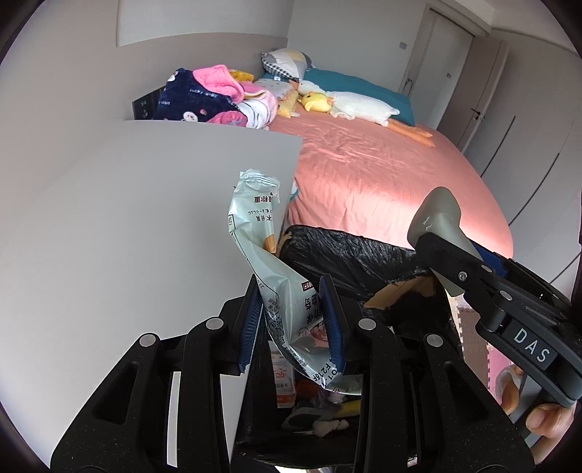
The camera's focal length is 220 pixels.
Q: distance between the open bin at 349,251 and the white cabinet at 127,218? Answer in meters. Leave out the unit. 0.364
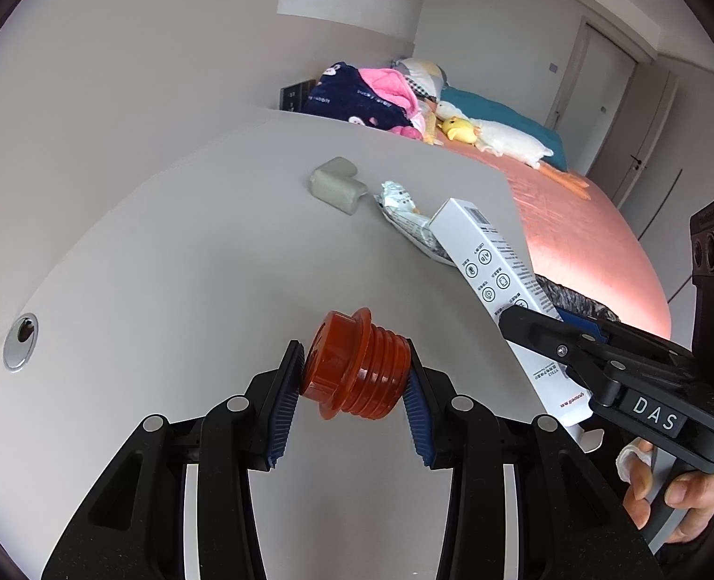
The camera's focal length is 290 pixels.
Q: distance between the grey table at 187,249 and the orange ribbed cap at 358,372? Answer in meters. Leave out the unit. 0.216
